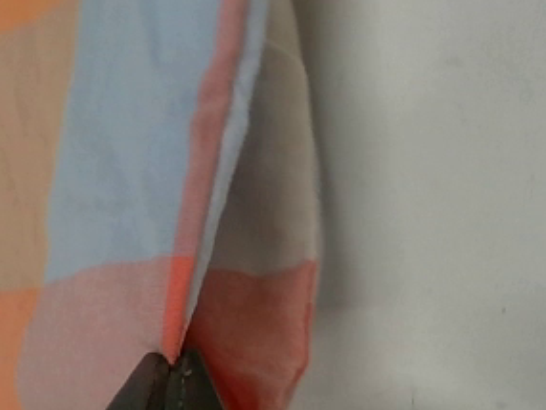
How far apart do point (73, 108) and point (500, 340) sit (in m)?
0.157

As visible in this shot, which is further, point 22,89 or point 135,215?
point 22,89

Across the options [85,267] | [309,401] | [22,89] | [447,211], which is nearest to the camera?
[447,211]

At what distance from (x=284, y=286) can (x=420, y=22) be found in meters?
0.075

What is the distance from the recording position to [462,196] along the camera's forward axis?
18.9 cm

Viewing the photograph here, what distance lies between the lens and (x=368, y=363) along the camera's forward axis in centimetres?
20.5

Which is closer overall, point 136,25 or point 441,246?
point 441,246

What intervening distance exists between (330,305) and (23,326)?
0.133m

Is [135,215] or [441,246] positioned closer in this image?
[441,246]

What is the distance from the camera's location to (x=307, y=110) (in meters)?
0.210

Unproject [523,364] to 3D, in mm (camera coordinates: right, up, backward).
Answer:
(58, -37, -178)

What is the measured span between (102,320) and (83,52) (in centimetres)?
8.9

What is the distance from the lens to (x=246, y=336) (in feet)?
0.653

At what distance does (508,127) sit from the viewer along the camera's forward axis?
182 mm

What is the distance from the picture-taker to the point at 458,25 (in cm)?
19.0

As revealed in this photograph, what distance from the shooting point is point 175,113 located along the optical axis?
214 millimetres

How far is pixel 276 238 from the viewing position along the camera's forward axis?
0.663 ft

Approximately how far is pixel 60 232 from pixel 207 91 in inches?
3.65

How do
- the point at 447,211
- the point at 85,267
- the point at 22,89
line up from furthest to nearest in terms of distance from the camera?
the point at 22,89, the point at 85,267, the point at 447,211

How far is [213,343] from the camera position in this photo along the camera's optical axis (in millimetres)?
197

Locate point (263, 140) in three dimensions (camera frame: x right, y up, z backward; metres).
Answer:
(-0.003, 0.017, -0.206)

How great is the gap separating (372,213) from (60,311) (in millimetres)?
123

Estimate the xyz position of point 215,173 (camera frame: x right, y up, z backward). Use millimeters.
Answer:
(-15, 8, -191)
